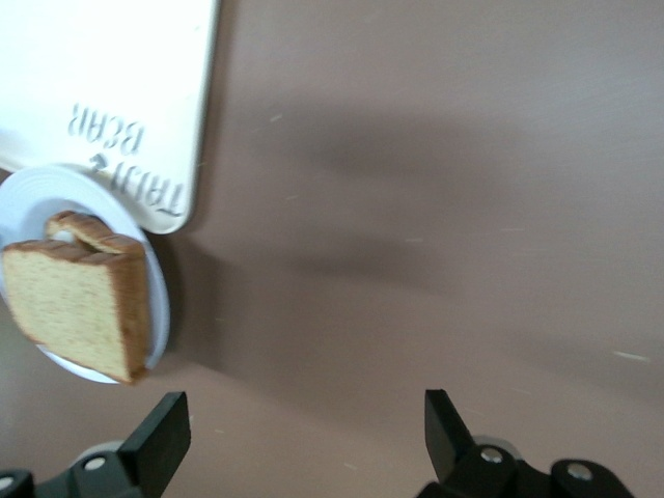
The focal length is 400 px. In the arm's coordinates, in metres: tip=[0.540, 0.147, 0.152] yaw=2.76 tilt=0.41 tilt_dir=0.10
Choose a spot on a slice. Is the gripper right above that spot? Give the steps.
Slice: at (77, 296)
Spot straight below the gripper: (391, 273)
Error right in the picture ≈ -0.243 m
Error up in the picture ≈ -0.024 m
Picture right, in the arm's axes = (cos(yaw), sin(yaw)) = (cos(2.76), sin(2.76)) = (-0.928, 0.372)
Picture up, in the arm's axes = (-sin(yaw), cos(yaw)) = (-0.372, -0.928)
Move = error right × picture right + error up × picture up = -0.243 × (-0.928, 0.372) + (-0.024) × (-0.372, -0.928) = (0.234, -0.068) m
New position = tip + move = (0.540, 0.147) + (0.234, -0.068) = (0.774, 0.079) m
Distance to move = √(0.234² + (-0.068)²) = 0.244 m
Lined up (within 0.02 m)? 0.244 ≥ 0.02, so no
